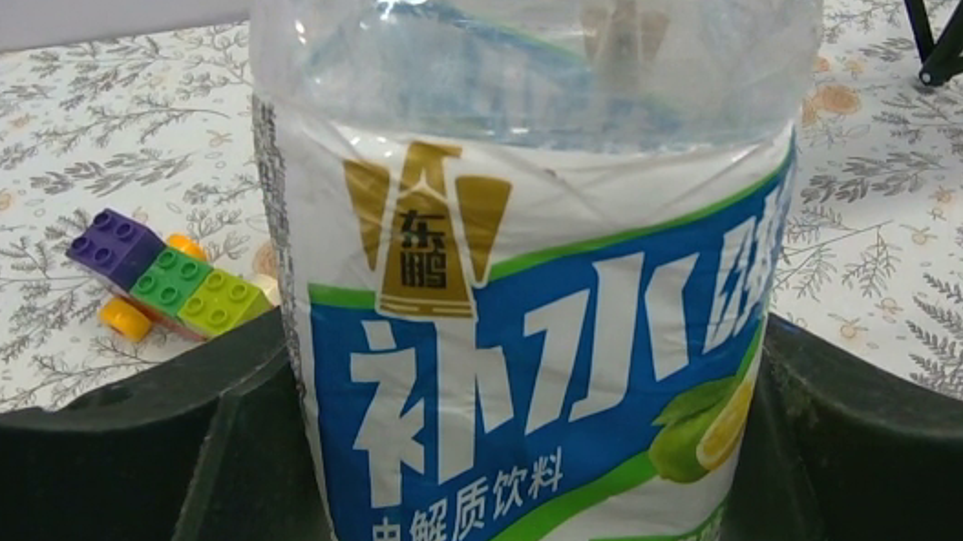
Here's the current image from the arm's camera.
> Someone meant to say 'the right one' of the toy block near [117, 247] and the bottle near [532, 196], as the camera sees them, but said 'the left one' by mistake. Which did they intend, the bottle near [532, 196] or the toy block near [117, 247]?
the bottle
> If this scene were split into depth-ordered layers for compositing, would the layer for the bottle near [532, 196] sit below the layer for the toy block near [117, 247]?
no
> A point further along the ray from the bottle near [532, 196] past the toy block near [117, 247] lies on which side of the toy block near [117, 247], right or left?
left
